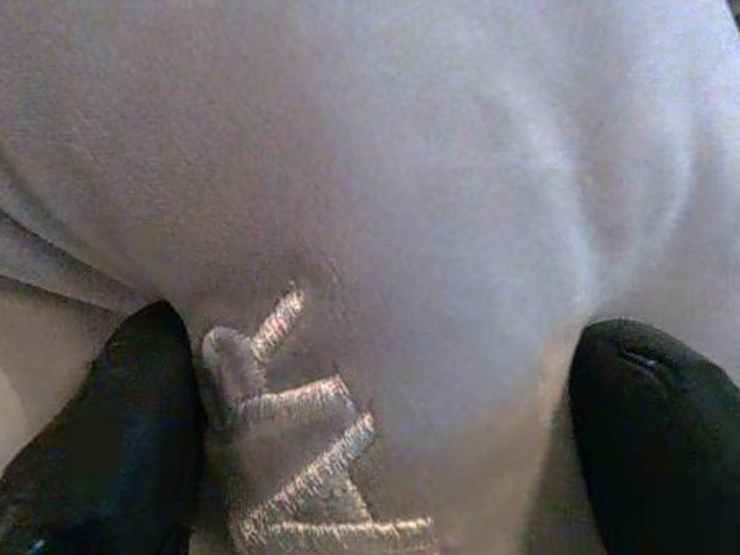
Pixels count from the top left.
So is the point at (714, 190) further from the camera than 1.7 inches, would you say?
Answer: yes
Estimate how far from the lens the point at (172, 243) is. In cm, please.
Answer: It's about 7.7 centimeters away.
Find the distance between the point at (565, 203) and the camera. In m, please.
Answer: 0.084 meters.
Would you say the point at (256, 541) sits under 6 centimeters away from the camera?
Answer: no
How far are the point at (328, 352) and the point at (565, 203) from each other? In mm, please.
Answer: About 36 millimeters.
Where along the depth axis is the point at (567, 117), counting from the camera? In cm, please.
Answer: 8.4 centimeters, roughly.
